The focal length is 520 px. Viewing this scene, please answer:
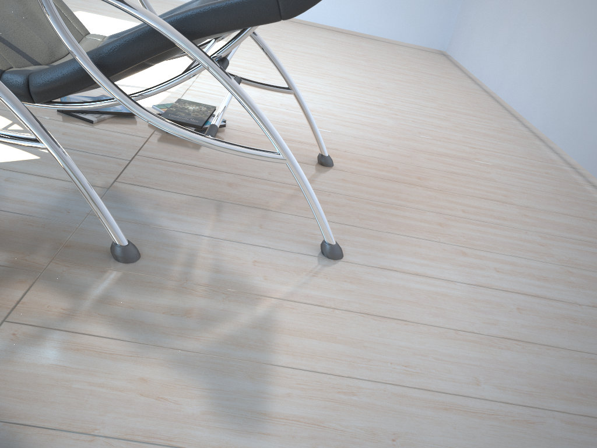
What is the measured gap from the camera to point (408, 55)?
5502 mm

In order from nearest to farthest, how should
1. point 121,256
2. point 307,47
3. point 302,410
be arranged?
point 302,410 → point 121,256 → point 307,47

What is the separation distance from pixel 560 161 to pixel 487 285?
183 centimetres

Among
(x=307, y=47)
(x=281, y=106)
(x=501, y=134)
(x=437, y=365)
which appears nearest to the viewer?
(x=437, y=365)

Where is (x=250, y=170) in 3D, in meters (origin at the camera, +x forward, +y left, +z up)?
(2.11, 0.19, 0.22)

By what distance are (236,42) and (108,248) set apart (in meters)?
0.68

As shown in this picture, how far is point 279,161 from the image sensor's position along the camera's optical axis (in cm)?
151

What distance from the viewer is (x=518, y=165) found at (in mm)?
2908

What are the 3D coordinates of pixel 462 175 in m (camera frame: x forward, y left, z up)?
(2.57, -0.81, 0.24)

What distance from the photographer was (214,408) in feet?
3.48

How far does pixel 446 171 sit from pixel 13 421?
2.16m

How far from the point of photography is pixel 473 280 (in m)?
1.71

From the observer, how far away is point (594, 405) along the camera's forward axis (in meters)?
1.30

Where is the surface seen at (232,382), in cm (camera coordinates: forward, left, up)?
(113, 14, -35)

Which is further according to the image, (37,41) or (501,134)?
(501,134)

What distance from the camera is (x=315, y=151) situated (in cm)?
245

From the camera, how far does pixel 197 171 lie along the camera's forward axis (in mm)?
2009

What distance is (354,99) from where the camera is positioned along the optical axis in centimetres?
344

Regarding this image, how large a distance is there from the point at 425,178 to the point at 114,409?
181cm

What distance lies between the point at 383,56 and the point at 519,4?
1.30 meters

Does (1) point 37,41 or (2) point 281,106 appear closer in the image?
(1) point 37,41

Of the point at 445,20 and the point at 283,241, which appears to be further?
the point at 445,20

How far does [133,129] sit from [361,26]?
4.35 m
